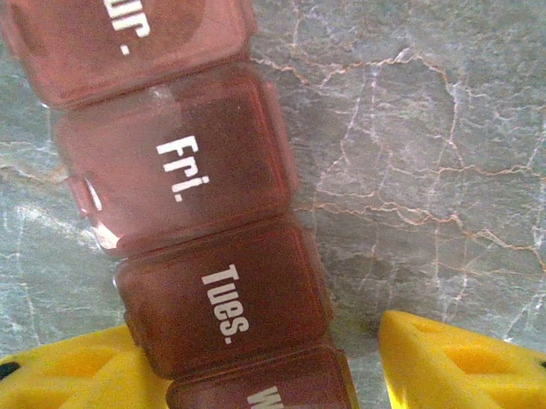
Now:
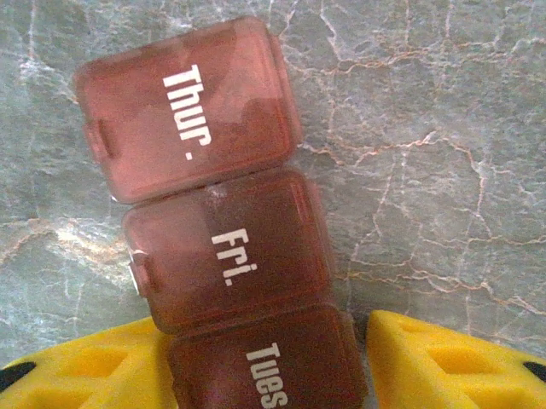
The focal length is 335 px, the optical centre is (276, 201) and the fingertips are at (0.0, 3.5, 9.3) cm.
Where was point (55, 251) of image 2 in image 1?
out of view
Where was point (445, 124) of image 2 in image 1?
[420, 40]
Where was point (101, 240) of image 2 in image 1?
[42, 168]
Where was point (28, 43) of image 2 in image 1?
out of view
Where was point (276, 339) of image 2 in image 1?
[234, 261]
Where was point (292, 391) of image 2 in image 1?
[253, 316]
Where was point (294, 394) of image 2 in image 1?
[256, 320]
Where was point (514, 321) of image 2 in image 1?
[481, 255]
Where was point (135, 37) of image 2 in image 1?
out of view
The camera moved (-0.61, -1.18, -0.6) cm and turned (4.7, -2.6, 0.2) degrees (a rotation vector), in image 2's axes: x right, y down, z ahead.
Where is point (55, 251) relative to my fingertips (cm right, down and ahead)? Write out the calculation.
Same point in image 1: out of view, so can't triangulate
Depth: about 9.0 cm
Right of the camera = (x - centre x) * depth / focal length = (55 - 276) * 9.0 / 335 = -5.9 cm
Down from the camera = (y - centre y) * depth / focal length = (251 - 201) * 9.0 / 335 = 1.3 cm
Offset = (right, down, depth) - fingertips = (-5.9, 1.3, 9.0) - (0.0, 3.5, 9.3) = (-5.9, -2.2, -0.3) cm
Would the fingertips close on that exact spot? no
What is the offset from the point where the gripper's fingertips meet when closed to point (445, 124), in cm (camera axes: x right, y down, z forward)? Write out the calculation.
Same point in image 1: (420, 40)
Lens distortion: small
Without the rotation = (420, 40) rotated by (-4.7, 2.6, -0.2) degrees = (432, 69)
Shift in y = 69 - 124 = -55 px
Pixels from centre = 69 - 201 = -132 px
Depth = (focal length * move down - pixels from centre * move ahead) / shift = (335 * (-1.18) - (-132) * (-0.6)) / (-55) = (-395.3 - 79.2) / (-55) = -474.5 / (-55) = 8.6 cm
Right of the camera = (x - centre x) * depth / focal length = (445 - 276) * 8.6 / 335 = 4.3 cm
Down from the camera = (y - centre y) * depth / focal length = (124 - 201) * 8.6 / 335 = -2.0 cm
Offset = (right, down, depth) - fingertips = (4.3, -2.0, 8.6) - (0.0, 3.5, 9.3) = (4.3, -5.5, -0.7) cm
Would the fingertips close on that exact spot? no
